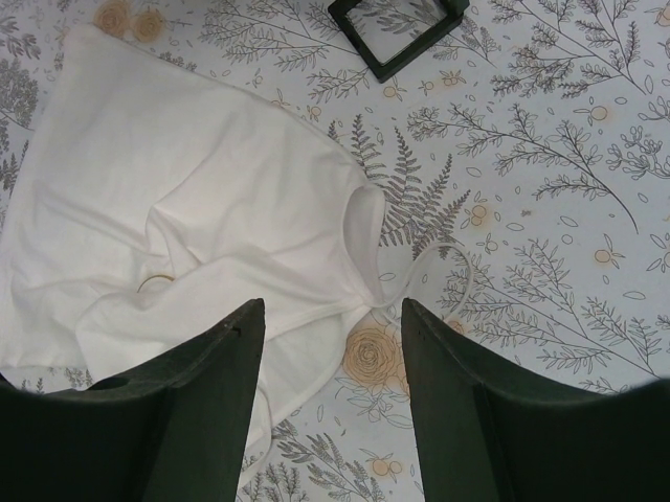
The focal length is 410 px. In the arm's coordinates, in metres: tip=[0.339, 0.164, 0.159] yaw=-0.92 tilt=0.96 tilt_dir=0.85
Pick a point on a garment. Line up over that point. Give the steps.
Garment: at (161, 172)
Going straight down, the gripper lands at: (390, 296)
Gap right in the picture ~ -0.190 m
Gap up in the picture ~ 0.100 m
Picture right, in the arm's axes = (cos(yaw), sin(yaw)) = (cos(-0.92), sin(-0.92)) = (0.606, -0.796)
Picture up, in the arm's axes = (-sin(yaw), cos(yaw)) = (0.796, 0.606)
Move = gap right * picture right + gap up * picture up = -0.190 * (0.606, -0.796) + 0.100 * (0.796, 0.606) = (-0.036, 0.212) m
New position = tip + move = (0.339, 0.164) + (-0.036, 0.212) = (0.303, 0.376) m
Length of the move = sqrt((-0.036)**2 + 0.212**2) = 0.215 m
Lined up to begin with (within 0.02 m)? 0.215 >= 0.02, so no
